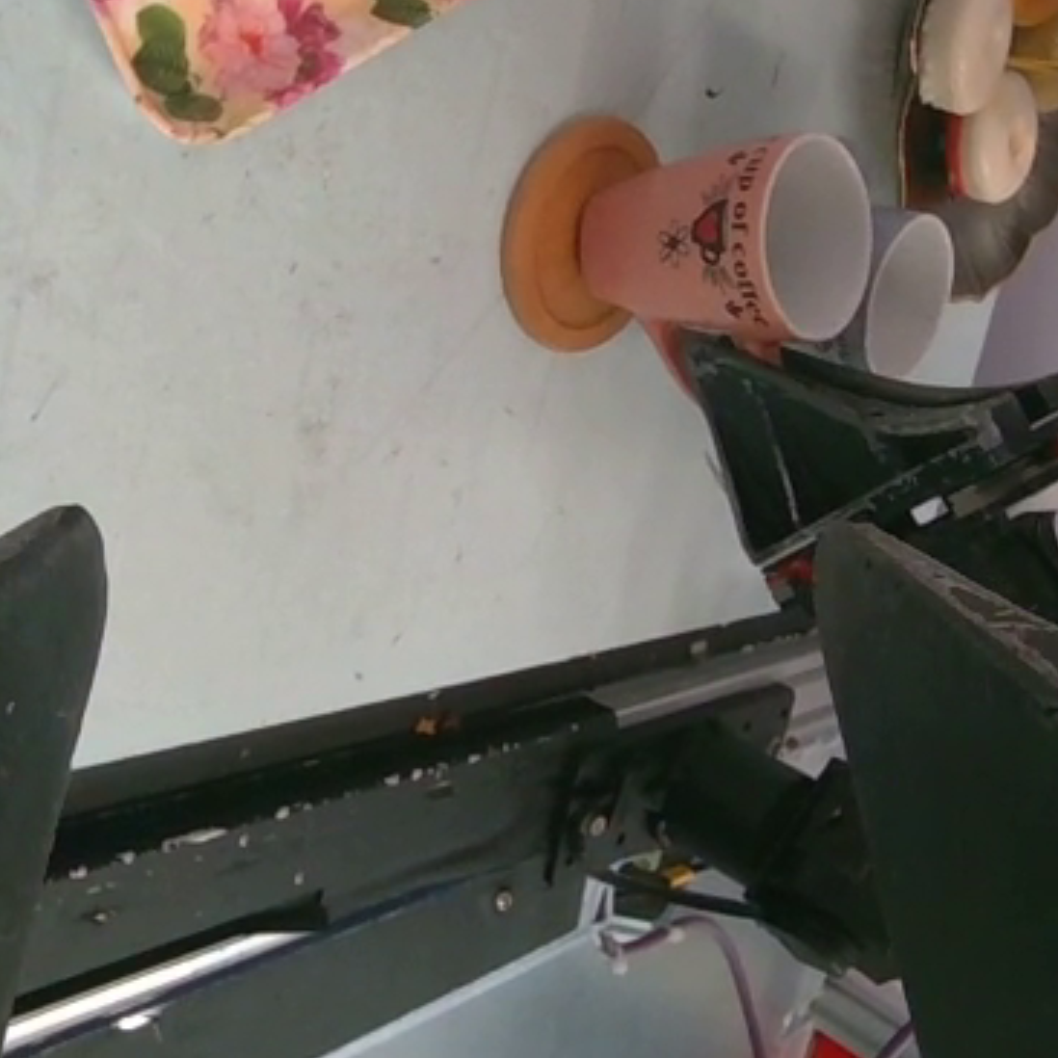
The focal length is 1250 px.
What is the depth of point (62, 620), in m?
0.134
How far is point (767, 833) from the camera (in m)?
0.577
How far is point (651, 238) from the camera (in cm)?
42.9
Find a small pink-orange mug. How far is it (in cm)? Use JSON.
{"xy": [727, 241], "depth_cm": 40.0}
